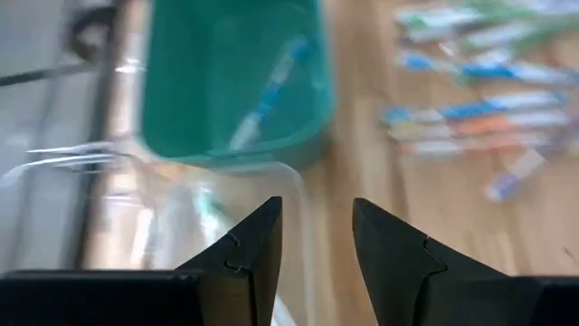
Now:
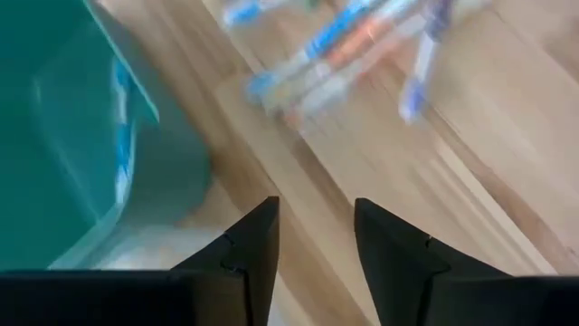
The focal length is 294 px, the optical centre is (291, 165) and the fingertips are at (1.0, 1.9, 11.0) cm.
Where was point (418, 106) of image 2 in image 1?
[504, 195]
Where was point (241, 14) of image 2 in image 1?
[409, 62]
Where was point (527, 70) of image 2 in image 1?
out of view
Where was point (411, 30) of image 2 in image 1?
[524, 141]
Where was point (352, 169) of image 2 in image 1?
[426, 208]
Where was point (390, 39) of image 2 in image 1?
[505, 138]
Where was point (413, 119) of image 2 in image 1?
[493, 201]
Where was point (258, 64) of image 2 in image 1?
[398, 101]
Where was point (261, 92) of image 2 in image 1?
[390, 120]
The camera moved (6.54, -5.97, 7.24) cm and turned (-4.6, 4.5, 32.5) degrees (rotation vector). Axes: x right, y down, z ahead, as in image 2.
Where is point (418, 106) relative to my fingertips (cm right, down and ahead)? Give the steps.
Match in image 1: (504, 195)
Lens distortion: small
With the camera's turn undone = (504, 195) rotated by (4.6, -4.5, -32.5) degrees = (451, 64)
Disparity in y = 64 - 106 = -42 px
Pixels from centre = 64 - 165 = -101 px
Depth = (focal length × move down - pixels from centre × move ahead) / disparity = (294 × (-5.97) - (-101) × 7.24) / (-42) = (-1755.18 - (-731.24)) / (-42) = -1023.94 / (-42) = 24.4 cm
Right of the camera = (x - centre x) × depth / focal length = (418 - 291) × 24.4 / 294 = 10.5 cm
Down from the camera = (y - centre y) × depth / focal length = (106 - 165) × 24.4 / 294 = -4.9 cm
Offset = (right, down, depth) - fingertips = (10.5, -4.9, 24.4) - (1.0, 1.9, 11.0) = (9.5, -6.8, 13.4) cm
Is that point where the fingertips would close? no
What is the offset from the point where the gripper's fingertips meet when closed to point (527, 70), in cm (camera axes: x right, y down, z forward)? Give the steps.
Match in image 1: out of view, so can't triangulate
Depth by eye ≈ 22.5 cm
Right of the camera ≈ 18.4 cm
Down from the camera ≈ -7.4 cm
Offset = (right, down, depth) - fingertips = (18.4, -7.4, 22.5) - (1.0, 1.9, 11.0) = (17.4, -9.3, 11.5) cm
Is that point where the fingertips would close? no
